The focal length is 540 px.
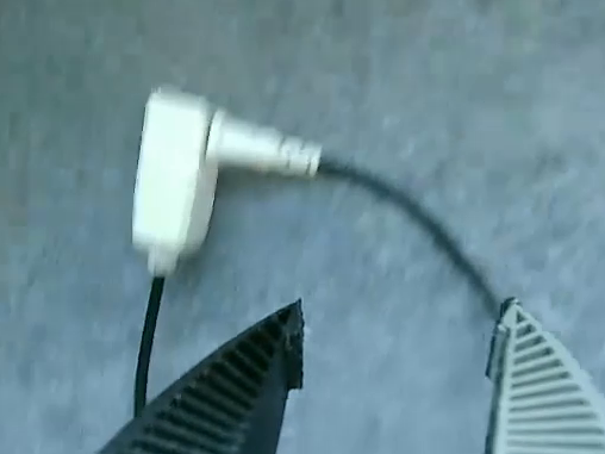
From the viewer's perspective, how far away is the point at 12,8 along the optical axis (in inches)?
9.23

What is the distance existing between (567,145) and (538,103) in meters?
0.017

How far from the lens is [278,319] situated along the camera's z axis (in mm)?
122

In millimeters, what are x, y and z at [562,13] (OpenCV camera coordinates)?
(84, -69, 173)

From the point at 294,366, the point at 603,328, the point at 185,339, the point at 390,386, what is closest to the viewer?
the point at 294,366

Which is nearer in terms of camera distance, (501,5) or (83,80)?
(501,5)

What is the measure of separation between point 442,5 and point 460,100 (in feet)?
0.108

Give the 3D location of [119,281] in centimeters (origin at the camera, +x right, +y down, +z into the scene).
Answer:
(-7.4, 2.2, 22.4)

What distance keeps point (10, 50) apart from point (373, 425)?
8.36 inches

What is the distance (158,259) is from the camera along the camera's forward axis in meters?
0.194

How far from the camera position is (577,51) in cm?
17.2

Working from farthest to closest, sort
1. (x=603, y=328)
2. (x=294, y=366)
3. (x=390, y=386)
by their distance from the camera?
1. (x=390, y=386)
2. (x=603, y=328)
3. (x=294, y=366)

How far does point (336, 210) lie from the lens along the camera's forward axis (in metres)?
0.196

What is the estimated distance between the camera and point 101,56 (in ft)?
0.732

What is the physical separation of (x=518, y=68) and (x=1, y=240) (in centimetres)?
21.9

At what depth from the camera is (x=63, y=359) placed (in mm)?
232

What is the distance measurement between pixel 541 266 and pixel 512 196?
25 millimetres

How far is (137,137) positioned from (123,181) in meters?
0.019

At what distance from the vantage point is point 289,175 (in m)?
0.201

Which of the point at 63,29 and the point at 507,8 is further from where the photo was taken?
the point at 63,29

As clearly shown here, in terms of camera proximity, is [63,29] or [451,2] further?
[63,29]

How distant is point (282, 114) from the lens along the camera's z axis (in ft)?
0.662

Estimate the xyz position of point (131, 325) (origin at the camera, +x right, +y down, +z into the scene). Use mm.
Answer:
(-69, 40, 222)
